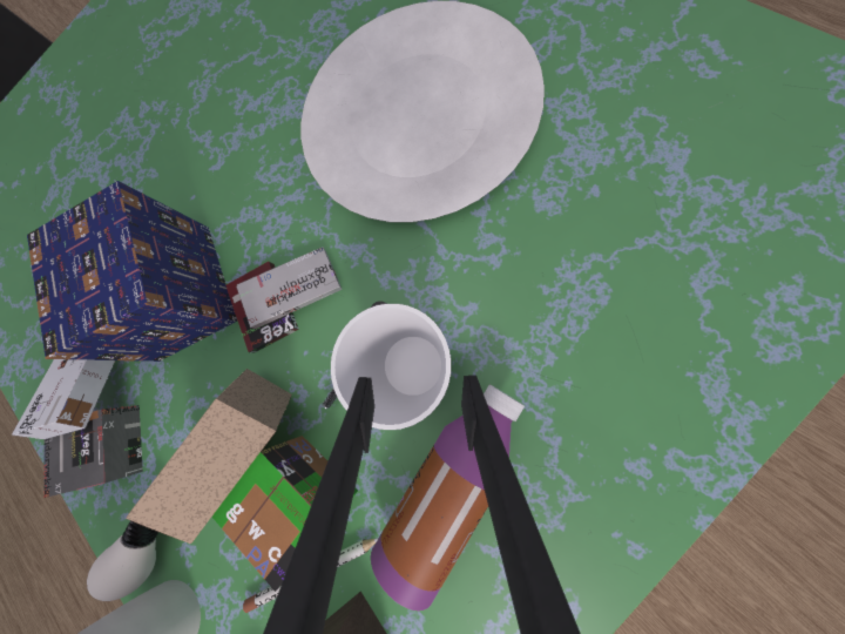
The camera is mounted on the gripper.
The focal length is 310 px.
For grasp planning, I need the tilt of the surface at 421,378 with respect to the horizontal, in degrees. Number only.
0
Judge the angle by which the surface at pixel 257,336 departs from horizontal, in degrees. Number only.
0
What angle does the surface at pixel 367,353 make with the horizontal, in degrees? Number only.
81
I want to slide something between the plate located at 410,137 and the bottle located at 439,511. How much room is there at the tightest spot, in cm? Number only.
15.6
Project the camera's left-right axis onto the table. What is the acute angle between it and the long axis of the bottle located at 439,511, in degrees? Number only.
58
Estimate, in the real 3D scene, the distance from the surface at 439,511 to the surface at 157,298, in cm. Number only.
26.9
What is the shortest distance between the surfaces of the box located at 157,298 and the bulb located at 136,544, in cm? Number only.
13.4
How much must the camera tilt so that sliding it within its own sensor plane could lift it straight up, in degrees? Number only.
76
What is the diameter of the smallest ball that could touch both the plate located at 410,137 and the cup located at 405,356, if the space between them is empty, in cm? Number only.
10.0
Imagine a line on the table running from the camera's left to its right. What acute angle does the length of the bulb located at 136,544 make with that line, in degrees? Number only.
64
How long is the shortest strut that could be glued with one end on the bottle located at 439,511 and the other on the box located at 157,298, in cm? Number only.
23.6
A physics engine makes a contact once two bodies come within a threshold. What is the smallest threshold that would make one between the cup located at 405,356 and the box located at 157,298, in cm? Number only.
15.2
